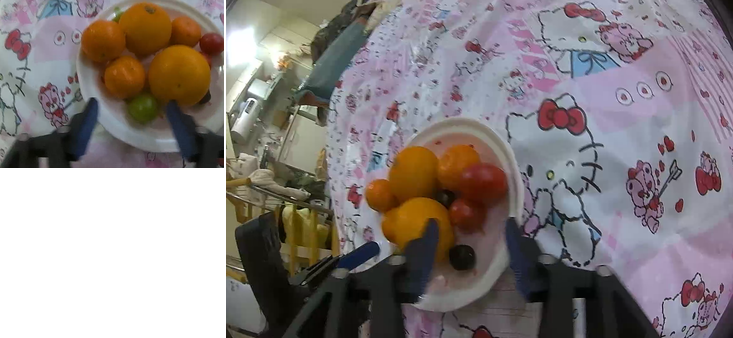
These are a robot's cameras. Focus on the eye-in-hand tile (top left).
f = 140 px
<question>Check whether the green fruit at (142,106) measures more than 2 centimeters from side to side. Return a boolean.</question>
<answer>true</answer>
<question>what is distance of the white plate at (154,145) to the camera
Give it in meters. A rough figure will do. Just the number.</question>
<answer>0.12</answer>
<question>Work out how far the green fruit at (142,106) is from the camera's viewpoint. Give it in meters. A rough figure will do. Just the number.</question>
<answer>0.13</answer>
